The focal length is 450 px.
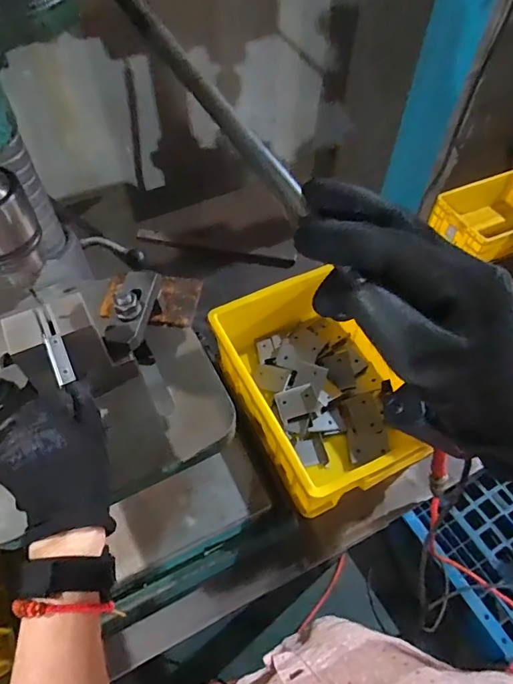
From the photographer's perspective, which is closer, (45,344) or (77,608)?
(77,608)

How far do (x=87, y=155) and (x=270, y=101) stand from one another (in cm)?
52.4

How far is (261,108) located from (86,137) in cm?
48.0

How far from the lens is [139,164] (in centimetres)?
126.6

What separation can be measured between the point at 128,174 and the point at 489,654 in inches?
61.16

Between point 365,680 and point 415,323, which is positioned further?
point 365,680

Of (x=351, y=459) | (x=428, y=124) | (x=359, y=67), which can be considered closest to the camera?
(x=351, y=459)

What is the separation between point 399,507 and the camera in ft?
2.216

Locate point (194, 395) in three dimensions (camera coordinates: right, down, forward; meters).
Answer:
(-0.064, 0.055, 0.469)

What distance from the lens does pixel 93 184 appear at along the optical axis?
1.252 metres

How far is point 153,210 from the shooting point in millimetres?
1359

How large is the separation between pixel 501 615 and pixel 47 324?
1.264 meters

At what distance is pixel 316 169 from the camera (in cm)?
129.7

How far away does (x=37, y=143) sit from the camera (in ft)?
3.658

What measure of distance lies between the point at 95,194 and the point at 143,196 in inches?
5.20

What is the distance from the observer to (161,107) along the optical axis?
120.1cm

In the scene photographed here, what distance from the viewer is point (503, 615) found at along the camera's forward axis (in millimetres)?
1105

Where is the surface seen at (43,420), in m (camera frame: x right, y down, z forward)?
(-0.153, 0.056, 0.325)

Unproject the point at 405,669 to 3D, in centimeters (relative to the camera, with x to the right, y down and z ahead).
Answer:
(10.1, 22.2, 30.8)

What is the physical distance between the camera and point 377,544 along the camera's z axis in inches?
50.59

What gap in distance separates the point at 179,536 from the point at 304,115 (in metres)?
1.181

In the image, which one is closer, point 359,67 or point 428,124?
point 428,124

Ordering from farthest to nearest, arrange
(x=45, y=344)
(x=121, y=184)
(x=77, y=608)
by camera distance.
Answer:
(x=121, y=184), (x=45, y=344), (x=77, y=608)
